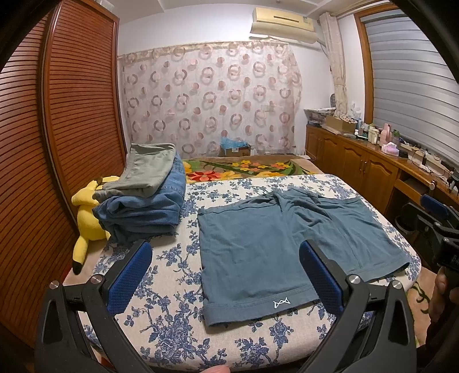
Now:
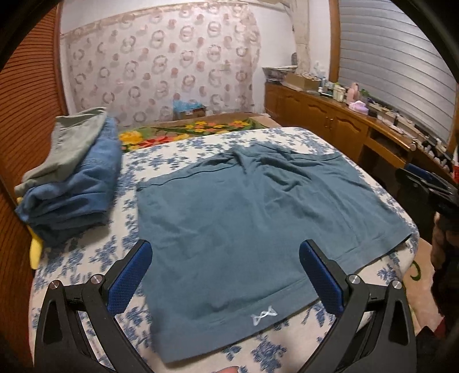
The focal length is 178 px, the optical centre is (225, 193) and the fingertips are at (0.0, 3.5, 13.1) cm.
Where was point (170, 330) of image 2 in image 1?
[217, 306]
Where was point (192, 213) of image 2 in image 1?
[241, 235]
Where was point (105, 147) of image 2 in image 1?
[177, 178]
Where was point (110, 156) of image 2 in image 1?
[181, 186]
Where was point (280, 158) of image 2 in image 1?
[309, 201]
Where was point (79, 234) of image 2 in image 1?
[148, 238]
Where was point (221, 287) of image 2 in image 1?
[256, 282]
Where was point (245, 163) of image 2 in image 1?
[282, 203]
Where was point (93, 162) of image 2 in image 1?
[170, 188]
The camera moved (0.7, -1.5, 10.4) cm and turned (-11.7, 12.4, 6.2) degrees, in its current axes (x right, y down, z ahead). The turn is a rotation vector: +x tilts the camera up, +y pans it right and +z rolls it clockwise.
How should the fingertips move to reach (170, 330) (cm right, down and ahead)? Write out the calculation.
In image 1: (217, 306)
Lens distortion: too large to triangulate
Depth ≈ 12.1 cm
Right of the camera ≈ -5.0 cm
Down from the camera ≈ 12.6 cm
Offset = (right, down, depth) − fingertips = (-5.0, 12.6, 12.1) − (0.0, 3.5, 13.1) = (-5.0, 9.1, -1.0) cm
If I closed now, would that point be between the fingertips? no
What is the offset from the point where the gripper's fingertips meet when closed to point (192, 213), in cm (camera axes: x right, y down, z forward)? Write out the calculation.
In image 1: (241, 235)
Lens distortion: too large to triangulate
Depth ≈ 23.9 cm
Right of the camera = (x − centre x) × depth ÷ focal length = (192 − 225) × 23.9 ÷ 178 = -4.4 cm
Down from the camera = (y − centre y) × depth ÷ focal length = (213 − 193) × 23.9 ÷ 178 = 2.7 cm
Offset = (right, down, depth) − fingertips = (-4.4, 2.7, 23.9) − (0.0, 3.5, 13.1) = (-4.4, -0.8, 10.8) cm
If I closed now, would that point be between the fingertips? no
